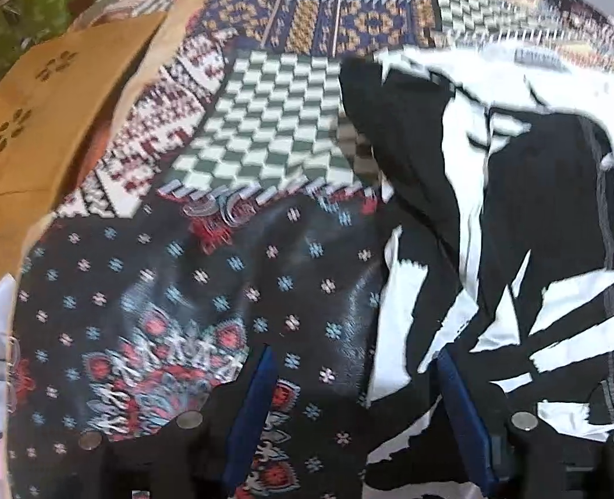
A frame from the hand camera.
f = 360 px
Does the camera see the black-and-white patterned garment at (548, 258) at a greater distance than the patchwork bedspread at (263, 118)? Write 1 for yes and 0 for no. 0
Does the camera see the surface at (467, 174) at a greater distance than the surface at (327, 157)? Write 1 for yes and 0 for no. 0
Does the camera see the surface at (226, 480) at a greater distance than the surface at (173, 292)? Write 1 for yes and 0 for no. 0
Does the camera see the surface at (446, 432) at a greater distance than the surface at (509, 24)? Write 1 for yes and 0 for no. 0
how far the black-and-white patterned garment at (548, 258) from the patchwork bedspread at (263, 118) around 0.222 metres
